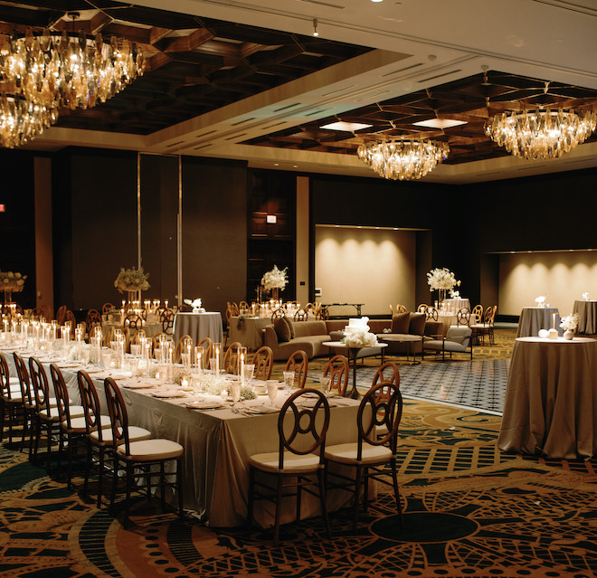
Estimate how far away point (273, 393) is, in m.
5.012
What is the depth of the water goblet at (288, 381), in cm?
544.1
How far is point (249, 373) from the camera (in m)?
5.434
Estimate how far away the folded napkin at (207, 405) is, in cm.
499.6
